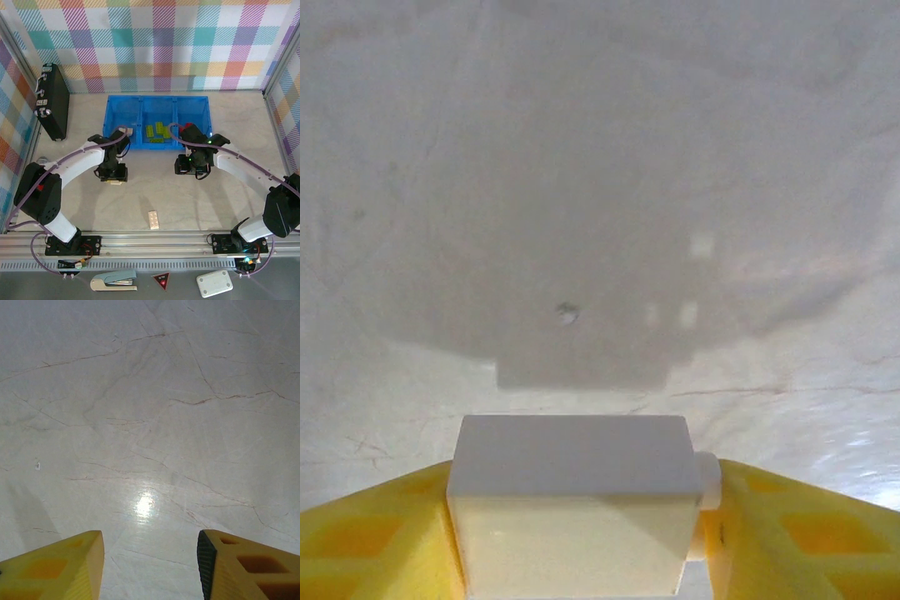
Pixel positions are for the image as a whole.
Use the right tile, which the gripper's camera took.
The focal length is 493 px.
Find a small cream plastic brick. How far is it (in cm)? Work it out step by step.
Pixel: (571, 506)
Edges: (450, 507), (702, 507)
Span in the image = 702 - 450 = 252 px
Real span: about 3.9 cm
Depth = focal length * real span / span in the image = 493 * 3.9 / 252 = 7.6 cm
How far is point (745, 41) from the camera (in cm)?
7.9
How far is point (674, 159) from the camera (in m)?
0.088
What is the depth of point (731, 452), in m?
0.127
